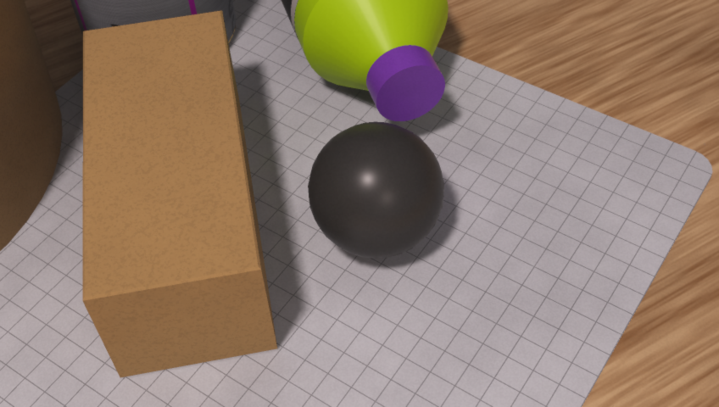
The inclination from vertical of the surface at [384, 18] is 54 deg.
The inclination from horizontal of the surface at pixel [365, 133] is 16 deg.
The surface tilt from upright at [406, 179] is 52 deg.
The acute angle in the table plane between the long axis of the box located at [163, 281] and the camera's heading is 8 deg.
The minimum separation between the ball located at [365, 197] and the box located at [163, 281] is 2.1 cm.
